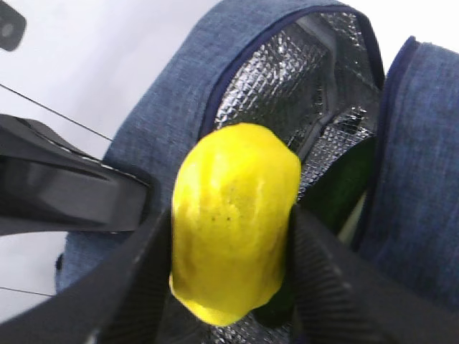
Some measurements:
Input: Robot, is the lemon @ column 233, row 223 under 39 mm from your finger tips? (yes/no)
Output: yes
